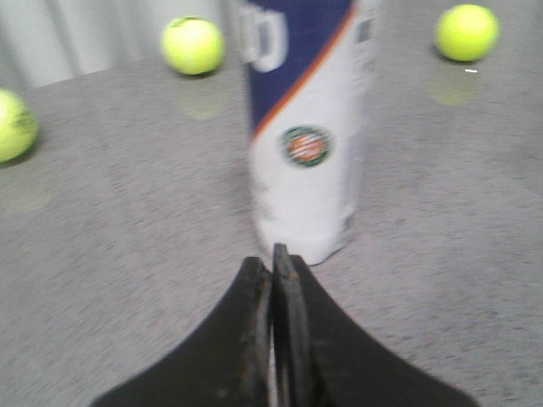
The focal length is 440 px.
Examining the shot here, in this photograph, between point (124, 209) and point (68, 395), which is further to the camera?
point (124, 209)

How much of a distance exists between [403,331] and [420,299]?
2.9 centimetres

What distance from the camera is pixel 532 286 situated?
0.308m

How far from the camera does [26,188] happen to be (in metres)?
0.400

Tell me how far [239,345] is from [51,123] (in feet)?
1.563

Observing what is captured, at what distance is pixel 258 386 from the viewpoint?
2.67 inches

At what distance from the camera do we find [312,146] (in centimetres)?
23.8

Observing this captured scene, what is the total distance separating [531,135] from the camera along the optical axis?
1.409 ft

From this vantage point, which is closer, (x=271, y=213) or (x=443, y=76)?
(x=271, y=213)

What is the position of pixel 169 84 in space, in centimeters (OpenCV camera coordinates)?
(-12.4, -14.5, 52.9)

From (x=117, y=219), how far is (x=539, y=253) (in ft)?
1.082

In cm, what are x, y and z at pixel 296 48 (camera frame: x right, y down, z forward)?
(1.2, -7.1, 19.8)

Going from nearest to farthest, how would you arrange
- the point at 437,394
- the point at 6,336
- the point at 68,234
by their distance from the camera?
the point at 437,394 < the point at 6,336 < the point at 68,234

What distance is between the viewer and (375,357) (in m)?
0.072

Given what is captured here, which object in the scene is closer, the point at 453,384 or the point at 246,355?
the point at 246,355

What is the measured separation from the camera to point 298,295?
0.096m

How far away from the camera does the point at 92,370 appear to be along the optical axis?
10.86 inches

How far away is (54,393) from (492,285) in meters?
0.291

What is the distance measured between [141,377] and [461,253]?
0.309m

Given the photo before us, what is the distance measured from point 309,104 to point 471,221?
0.667 feet

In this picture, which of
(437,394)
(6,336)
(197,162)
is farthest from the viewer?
(197,162)

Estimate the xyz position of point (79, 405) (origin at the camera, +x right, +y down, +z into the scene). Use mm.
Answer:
(-112, 117, 261)

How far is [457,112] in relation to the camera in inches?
18.24
